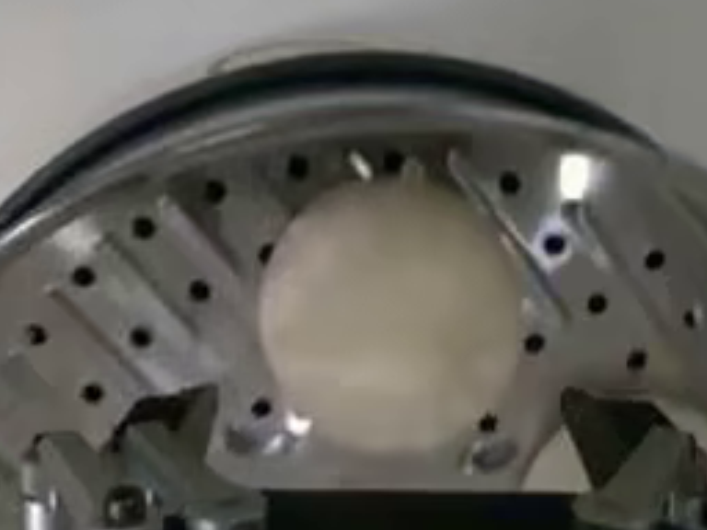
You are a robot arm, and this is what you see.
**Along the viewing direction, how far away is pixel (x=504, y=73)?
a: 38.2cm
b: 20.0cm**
b: 20.0cm

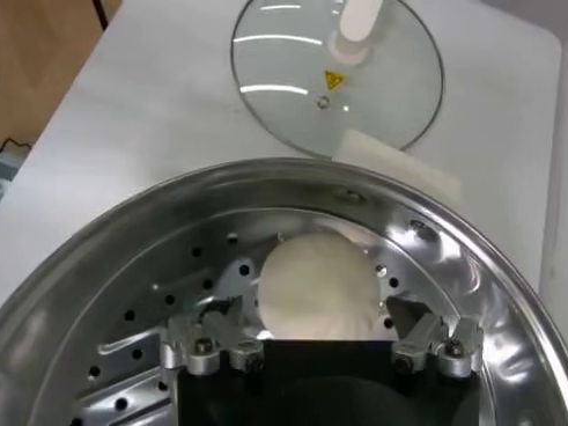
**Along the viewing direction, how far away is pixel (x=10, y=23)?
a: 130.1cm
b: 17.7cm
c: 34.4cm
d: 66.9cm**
a: 130.1cm

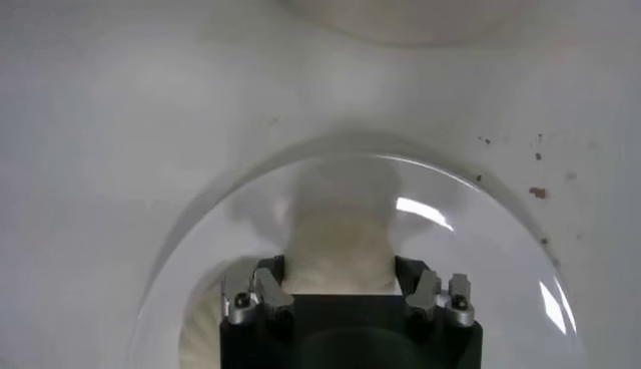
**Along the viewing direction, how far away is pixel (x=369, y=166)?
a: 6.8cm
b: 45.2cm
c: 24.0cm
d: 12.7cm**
c: 24.0cm

